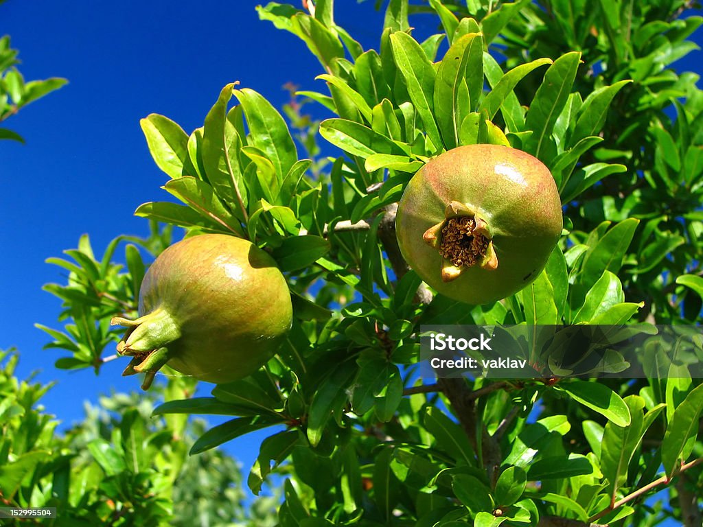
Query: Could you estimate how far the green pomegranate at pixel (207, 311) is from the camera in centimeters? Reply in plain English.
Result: Looking through the camera, the green pomegranate at pixel (207, 311) is about 44.0 cm away.
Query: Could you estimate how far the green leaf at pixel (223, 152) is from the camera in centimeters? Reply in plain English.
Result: Looking through the camera, the green leaf at pixel (223, 152) is about 48.9 cm away.
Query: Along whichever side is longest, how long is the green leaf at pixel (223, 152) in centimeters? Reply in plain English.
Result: Based on the photo, the length of the green leaf at pixel (223, 152) is estimated at 6.6 cm.
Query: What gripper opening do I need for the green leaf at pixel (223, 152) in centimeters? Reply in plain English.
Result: Side to side, the width of the green leaf at pixel (223, 152) is about 2.2 cm.
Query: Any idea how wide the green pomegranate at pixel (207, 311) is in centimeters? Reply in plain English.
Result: The width across the green pomegranate at pixel (207, 311) works out to 7.0 cm.
